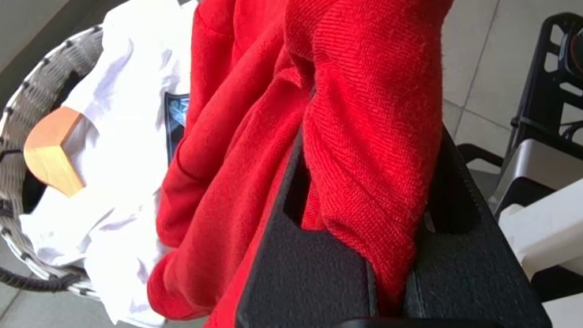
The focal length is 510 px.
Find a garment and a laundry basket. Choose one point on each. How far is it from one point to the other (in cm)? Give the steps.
Garment: at (89, 230), depth ≈ 59.4 cm
Laundry basket: at (69, 60), depth ≈ 71.6 cm
Gap in the image plane ≈ 22.4 cm
Depth gap = 71.6 - 59.4 = 12.2 cm
Straight-line distance = √(gap in the image plane² + depth gap²) = √(22.4² + 12.2²) = 25.5 cm
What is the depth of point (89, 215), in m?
0.601
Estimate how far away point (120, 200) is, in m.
0.614
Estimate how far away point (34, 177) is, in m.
0.661
